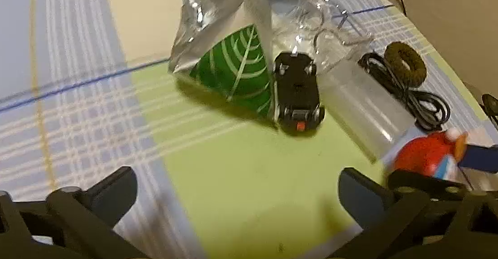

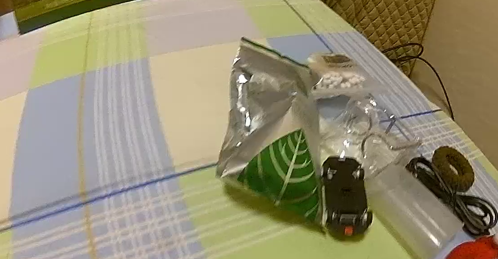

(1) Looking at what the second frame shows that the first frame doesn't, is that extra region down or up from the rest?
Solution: up
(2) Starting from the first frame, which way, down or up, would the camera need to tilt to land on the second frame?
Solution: up
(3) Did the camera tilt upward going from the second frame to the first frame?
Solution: no
